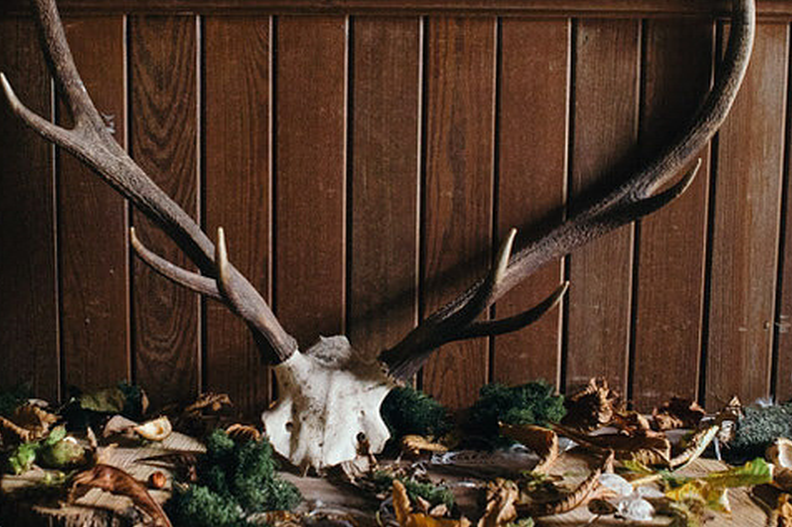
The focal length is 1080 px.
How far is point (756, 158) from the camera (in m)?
1.16
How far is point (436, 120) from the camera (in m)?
1.16
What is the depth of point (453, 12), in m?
1.14
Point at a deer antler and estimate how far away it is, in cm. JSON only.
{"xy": [335, 366], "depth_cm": 107.3}
